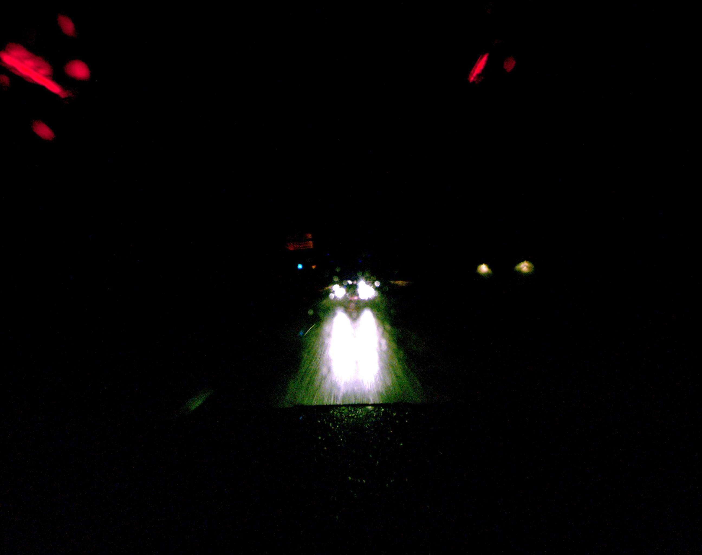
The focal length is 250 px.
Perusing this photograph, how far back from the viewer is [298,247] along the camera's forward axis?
16.8m

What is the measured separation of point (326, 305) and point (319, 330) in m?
7.62

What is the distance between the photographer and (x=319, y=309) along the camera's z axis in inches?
532

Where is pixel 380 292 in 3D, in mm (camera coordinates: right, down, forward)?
(3029, 1324, 26499)

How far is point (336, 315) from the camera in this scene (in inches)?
442

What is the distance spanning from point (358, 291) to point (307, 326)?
535cm

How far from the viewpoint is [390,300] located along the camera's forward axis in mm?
17725

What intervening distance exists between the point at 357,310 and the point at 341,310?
873mm

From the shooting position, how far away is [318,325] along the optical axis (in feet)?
29.5

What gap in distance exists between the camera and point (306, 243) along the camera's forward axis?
16762 mm

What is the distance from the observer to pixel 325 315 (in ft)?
37.1

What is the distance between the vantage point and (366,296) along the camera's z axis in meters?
14.6

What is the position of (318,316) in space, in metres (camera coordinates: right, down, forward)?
(-1.53, 1.65, 11.18)

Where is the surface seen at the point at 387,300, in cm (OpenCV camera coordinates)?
(258, 144, 1790)

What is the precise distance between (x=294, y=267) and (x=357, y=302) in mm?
39406

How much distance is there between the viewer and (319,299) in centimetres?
1907
